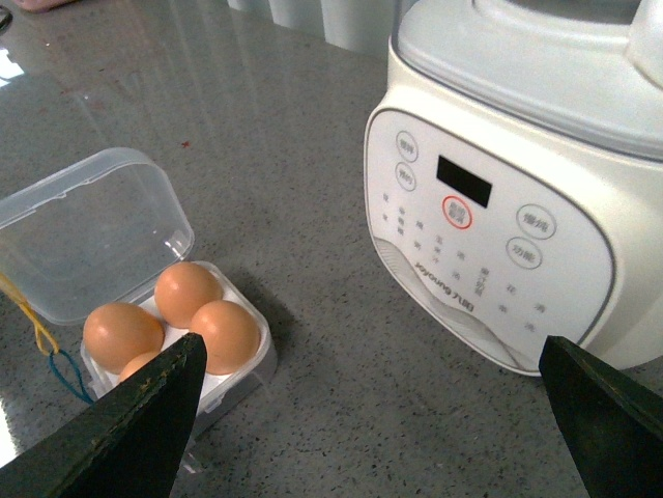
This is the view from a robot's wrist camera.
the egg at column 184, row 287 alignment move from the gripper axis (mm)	left 102, down 80
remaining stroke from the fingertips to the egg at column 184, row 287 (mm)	139
